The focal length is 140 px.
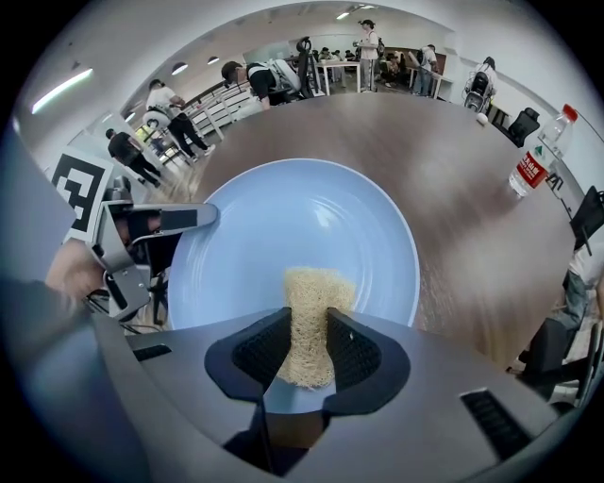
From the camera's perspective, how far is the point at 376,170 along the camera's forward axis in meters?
0.189

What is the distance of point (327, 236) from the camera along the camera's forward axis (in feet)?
0.491

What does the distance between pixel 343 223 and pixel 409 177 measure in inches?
5.31

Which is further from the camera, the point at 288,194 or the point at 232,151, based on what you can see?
the point at 232,151

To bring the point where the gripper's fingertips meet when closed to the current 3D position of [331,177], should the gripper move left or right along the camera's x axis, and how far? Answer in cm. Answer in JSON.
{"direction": "right", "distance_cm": 3.3}

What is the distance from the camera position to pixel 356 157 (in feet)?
0.679

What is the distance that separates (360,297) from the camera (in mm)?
114

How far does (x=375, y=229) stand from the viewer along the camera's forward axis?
13.2 centimetres

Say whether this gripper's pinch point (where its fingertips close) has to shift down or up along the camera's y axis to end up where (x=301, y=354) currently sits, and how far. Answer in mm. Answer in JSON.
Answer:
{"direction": "down", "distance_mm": 41}

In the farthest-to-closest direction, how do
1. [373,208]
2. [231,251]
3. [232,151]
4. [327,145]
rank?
[232,151] > [327,145] > [231,251] > [373,208]

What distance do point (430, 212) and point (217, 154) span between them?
469 millimetres

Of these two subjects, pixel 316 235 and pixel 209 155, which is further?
pixel 209 155

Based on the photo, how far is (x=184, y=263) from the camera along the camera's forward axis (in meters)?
0.147

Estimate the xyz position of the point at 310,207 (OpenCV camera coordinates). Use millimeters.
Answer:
(2, -38, 162)

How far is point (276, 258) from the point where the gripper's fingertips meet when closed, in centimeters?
6.2

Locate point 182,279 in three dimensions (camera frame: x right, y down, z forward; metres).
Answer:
(-0.162, 0.051, 0.144)

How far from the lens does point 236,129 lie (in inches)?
14.20

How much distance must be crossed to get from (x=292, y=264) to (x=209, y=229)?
0.409 feet

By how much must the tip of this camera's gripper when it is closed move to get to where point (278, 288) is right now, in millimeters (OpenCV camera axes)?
(-24, -3, 34)

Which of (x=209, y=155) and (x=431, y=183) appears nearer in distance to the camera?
(x=431, y=183)

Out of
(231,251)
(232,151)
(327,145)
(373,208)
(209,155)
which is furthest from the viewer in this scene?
(209,155)

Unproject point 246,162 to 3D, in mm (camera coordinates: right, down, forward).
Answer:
(-125, -155, 252)

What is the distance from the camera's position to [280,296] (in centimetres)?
12.9

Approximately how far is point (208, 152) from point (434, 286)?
3.059 meters

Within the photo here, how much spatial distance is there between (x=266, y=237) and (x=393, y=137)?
0.299m

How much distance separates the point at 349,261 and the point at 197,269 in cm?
18.4

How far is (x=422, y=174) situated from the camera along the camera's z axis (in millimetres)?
173
